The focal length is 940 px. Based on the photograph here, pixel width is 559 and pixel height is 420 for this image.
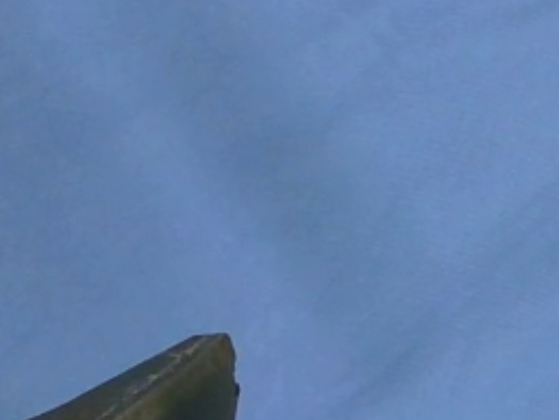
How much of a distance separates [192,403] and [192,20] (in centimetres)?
18.6

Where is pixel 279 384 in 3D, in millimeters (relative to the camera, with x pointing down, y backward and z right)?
(55, -306, 1)

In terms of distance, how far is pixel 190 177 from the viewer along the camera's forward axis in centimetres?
30.2

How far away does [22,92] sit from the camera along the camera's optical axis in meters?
0.299

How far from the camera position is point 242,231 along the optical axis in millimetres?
304

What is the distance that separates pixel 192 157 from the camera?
302 mm

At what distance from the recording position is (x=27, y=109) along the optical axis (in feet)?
0.982

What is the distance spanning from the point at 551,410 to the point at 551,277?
4.6 centimetres

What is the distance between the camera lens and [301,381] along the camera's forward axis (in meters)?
0.306

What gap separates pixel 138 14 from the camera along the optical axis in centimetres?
30.0

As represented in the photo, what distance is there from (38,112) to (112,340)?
0.071m

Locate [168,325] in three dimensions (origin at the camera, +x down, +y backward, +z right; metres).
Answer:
(0.036, -0.303, -0.032)

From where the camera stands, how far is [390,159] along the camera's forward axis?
1.004 feet

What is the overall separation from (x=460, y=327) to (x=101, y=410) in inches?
8.19

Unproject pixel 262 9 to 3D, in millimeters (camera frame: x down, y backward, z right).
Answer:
(-62, -302, -4)

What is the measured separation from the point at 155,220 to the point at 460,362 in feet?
0.350

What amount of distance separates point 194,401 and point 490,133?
0.644 ft

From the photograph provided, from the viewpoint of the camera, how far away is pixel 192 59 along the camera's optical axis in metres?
0.302
